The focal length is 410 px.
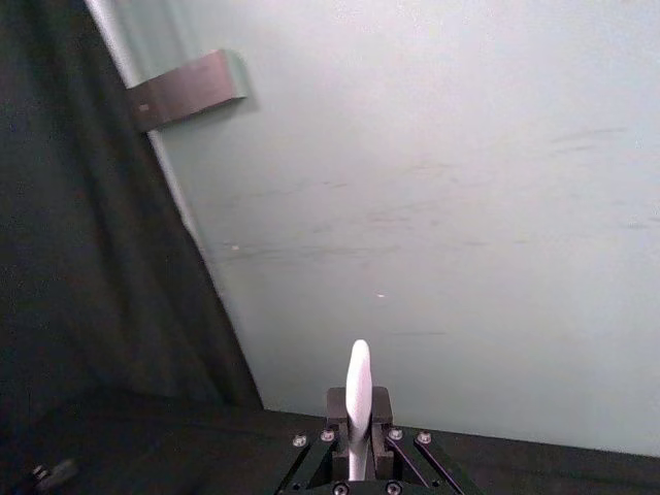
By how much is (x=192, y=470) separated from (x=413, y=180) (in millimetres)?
562

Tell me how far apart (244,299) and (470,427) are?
583mm

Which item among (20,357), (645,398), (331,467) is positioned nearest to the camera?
(331,467)

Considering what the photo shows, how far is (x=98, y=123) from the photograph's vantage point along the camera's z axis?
0.82m

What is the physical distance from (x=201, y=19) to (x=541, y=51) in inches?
22.90

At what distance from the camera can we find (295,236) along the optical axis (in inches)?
33.66

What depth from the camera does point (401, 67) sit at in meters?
0.65

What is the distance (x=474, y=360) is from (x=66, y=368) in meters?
0.83

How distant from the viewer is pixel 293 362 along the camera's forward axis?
3.278 ft

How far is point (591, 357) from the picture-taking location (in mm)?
702

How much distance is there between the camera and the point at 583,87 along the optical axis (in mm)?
562

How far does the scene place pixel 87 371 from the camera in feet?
2.81

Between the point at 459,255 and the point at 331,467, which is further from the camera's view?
the point at 459,255

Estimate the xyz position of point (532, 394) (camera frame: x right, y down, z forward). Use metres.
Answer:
(0.391, 0.282, 0.775)

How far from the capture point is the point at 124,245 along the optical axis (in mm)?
877

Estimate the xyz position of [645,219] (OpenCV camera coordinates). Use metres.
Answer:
(0.465, -0.043, 0.592)

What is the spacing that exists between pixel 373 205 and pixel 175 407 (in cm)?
50.7

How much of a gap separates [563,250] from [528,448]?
338 millimetres

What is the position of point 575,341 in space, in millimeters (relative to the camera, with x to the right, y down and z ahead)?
(430, 164, 703)

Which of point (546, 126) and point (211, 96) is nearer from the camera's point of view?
point (546, 126)

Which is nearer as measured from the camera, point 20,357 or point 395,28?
point 395,28

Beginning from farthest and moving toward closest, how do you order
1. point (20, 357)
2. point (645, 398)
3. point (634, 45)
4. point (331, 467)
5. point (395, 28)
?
point (20, 357), point (645, 398), point (395, 28), point (634, 45), point (331, 467)

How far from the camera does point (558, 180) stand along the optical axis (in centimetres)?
61.9
